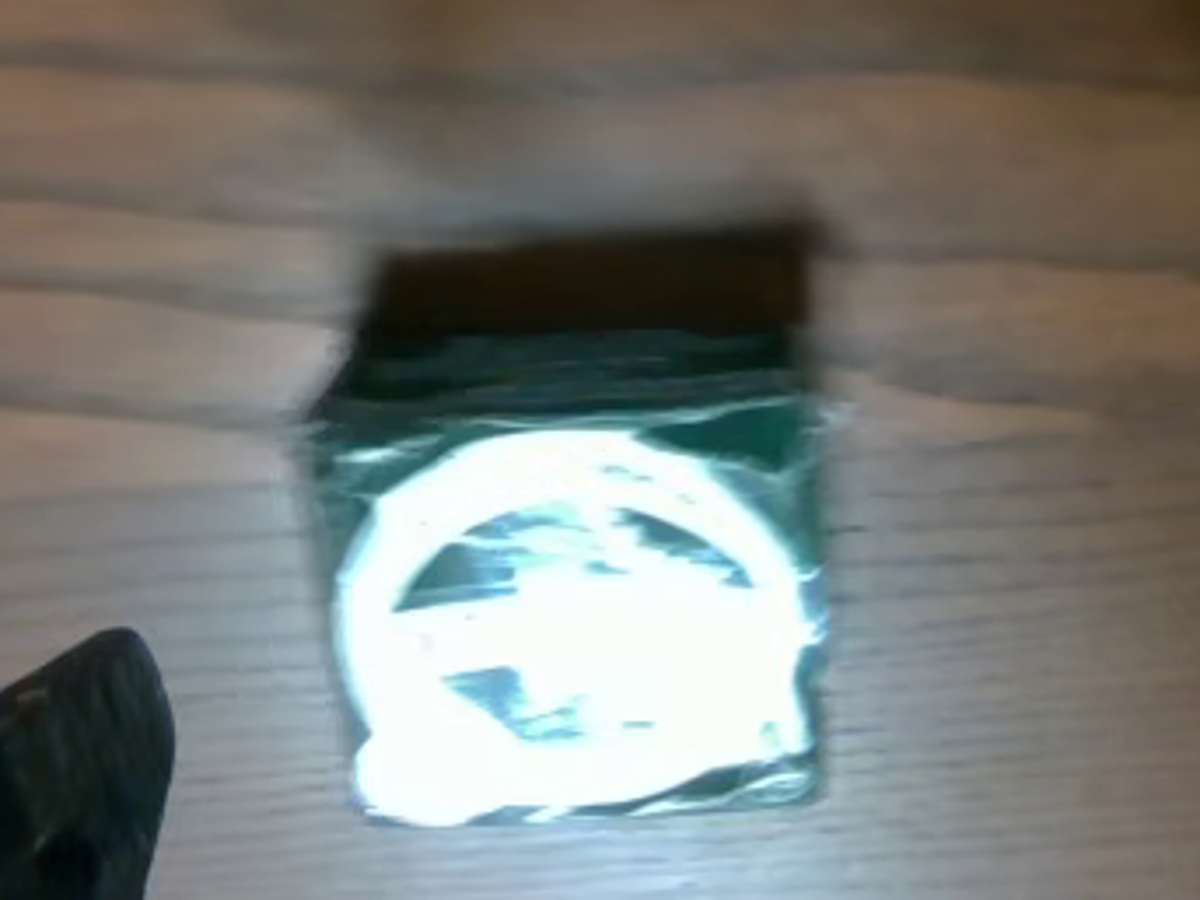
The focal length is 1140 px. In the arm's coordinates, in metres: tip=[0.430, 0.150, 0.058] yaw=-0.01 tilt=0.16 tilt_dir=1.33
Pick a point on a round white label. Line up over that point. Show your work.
Round white label: at (579, 586)
Going straight down, the gripper lands at: (695, 480)
Gap right in the image ≈ -0.014 m
Gap up in the image ≈ -0.014 m
Image right, in the arm's axes = (cos(yaw), sin(yaw)) = (cos(-0.01), sin(-0.01)) = (1.000, -0.010)
Image up, in the arm's axes = (-sin(yaw), cos(yaw)) = (0.010, 1.000)
Move = gap right × image right + gap up × image up = -0.014 × (1.000, -0.010) + (-0.014) × (0.010, 1.000) = (-0.014, -0.014) m
Target = tip + move = (0.430, 0.150) + (-0.014, -0.014) = (0.416, 0.136) m
Length of the move = √((-0.014)² + (-0.014)²) = 0.01980 m
Lined up already (within 0.02 m)? 0.01980 < 0.02, so yes
